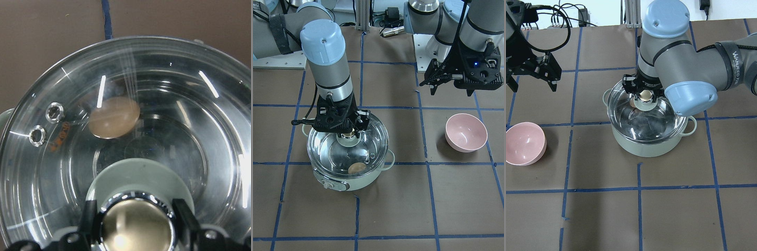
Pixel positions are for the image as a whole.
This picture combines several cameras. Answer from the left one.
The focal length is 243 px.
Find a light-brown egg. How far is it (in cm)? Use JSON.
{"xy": [114, 116], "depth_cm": 26.8}
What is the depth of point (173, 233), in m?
0.133
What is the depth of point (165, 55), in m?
0.199
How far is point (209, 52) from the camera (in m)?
0.189
